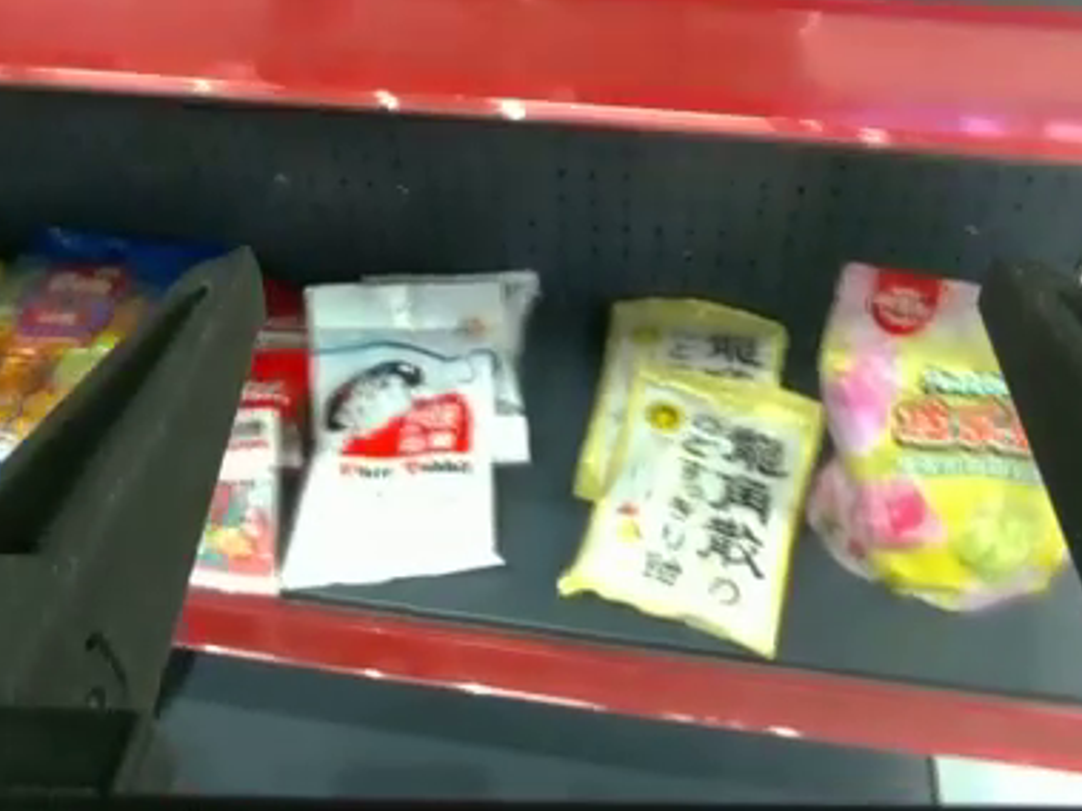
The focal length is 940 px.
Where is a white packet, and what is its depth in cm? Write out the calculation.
Pixel: (398, 509)
Endpoints: (314, 435), (485, 438)
Span in pixels = √((485 - 314)² + (438 - 435)²) = 171 px
Physical span ≈ 11.6 cm
Distance from the camera = focal length · physical span / span in pixels = 940 · 11.6 / 171 = 63.8 cm
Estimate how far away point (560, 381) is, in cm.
71.7
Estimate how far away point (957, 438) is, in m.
0.529
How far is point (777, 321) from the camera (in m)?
0.766
